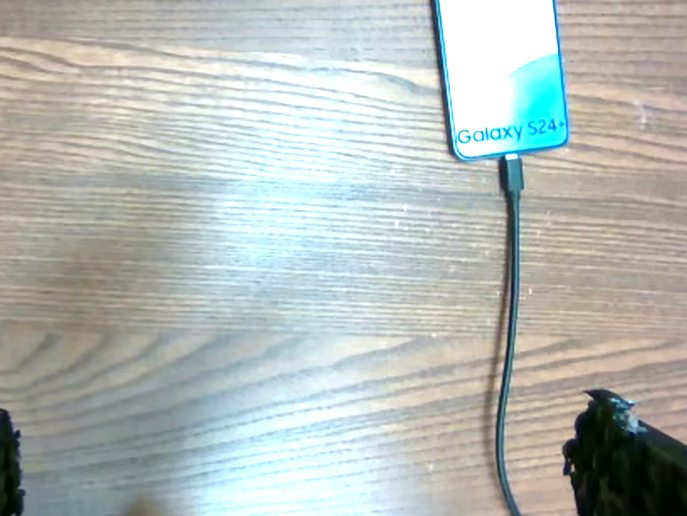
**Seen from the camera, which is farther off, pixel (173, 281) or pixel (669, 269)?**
Pixel (669, 269).

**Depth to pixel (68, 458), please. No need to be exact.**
~12 in.

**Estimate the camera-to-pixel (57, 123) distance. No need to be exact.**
~11 in.

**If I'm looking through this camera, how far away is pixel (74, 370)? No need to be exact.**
~12 in.

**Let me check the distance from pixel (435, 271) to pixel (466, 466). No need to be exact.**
~5 in.

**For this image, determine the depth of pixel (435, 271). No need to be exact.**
~14 in.

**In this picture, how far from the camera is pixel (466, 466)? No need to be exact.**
~14 in.

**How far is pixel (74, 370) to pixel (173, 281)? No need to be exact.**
~3 in.

